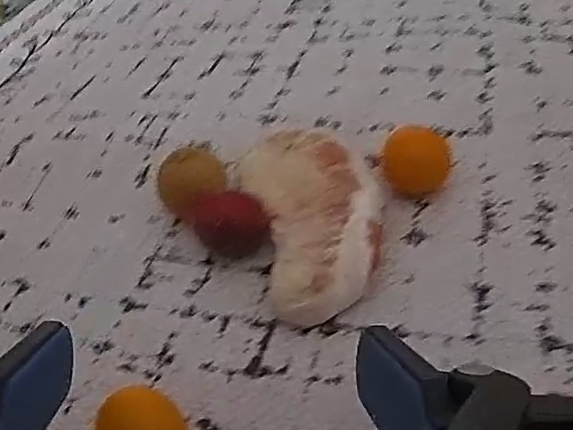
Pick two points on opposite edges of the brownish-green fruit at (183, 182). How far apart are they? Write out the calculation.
Physical size ≈ 2.6 cm
Edge pixels: (160, 201), (217, 156)
Size in pixels = √((217 − 160)² + (201 − 156)²) = 73 px
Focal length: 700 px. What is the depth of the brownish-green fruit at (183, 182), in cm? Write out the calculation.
Distance = focal length × physical size / size in pixels = 700 × 2.6 / 73 = 24.9 cm
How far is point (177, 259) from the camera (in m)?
0.238
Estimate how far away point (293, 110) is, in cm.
29.0
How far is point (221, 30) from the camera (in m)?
0.382
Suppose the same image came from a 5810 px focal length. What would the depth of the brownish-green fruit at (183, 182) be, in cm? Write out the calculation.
Distance = focal length × physical size / size in pixels = 5810 × 2.6 / 73 = 206.9 cm
